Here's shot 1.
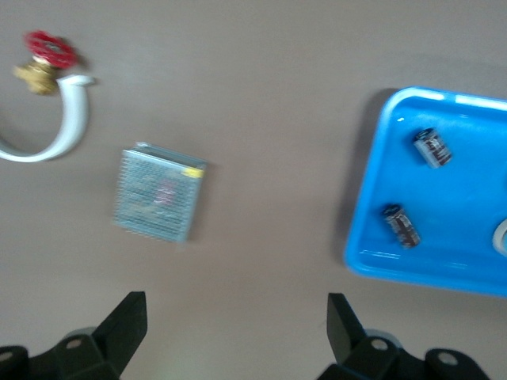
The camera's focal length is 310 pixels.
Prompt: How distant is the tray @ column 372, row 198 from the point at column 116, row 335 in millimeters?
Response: 393 millimetres

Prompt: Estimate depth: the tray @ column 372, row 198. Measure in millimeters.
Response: 440 millimetres

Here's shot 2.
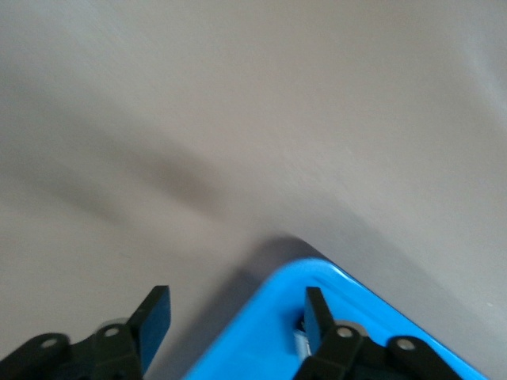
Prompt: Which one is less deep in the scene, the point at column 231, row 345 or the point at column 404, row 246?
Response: the point at column 231, row 345

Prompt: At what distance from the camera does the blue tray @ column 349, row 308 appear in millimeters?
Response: 283 millimetres

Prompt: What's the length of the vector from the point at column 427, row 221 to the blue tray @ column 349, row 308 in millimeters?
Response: 107 millimetres

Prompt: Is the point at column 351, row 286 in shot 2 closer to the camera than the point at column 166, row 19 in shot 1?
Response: yes

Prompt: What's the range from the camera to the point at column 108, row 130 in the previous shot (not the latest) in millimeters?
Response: 427 millimetres

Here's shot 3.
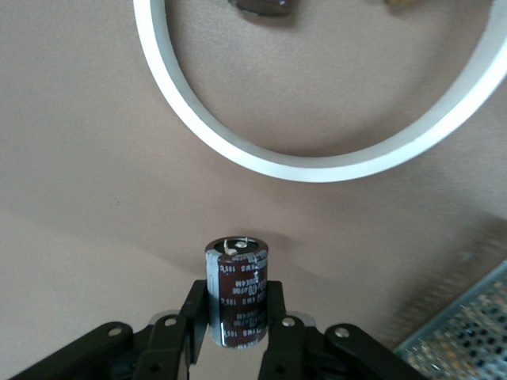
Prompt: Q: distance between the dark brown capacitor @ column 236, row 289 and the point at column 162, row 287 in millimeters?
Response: 82 millimetres

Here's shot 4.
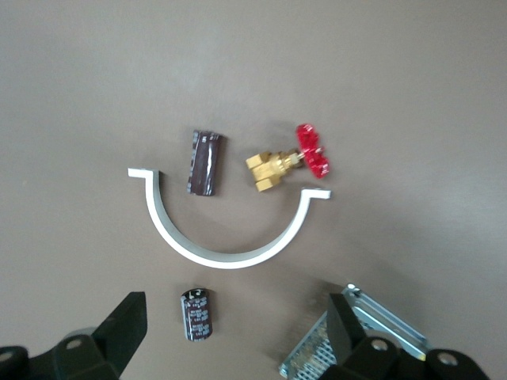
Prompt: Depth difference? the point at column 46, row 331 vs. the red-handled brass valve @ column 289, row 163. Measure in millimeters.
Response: 79 millimetres

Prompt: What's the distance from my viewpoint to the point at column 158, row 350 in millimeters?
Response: 356 millimetres

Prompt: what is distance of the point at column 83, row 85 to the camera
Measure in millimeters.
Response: 316 millimetres

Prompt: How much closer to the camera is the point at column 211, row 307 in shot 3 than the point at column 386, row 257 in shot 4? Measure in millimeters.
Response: 170 millimetres

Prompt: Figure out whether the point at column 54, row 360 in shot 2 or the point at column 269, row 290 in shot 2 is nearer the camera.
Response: the point at column 54, row 360 in shot 2

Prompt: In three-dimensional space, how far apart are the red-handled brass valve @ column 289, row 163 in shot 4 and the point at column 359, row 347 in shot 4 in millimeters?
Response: 198 millimetres

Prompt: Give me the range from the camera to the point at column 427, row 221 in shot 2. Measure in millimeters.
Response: 278 millimetres

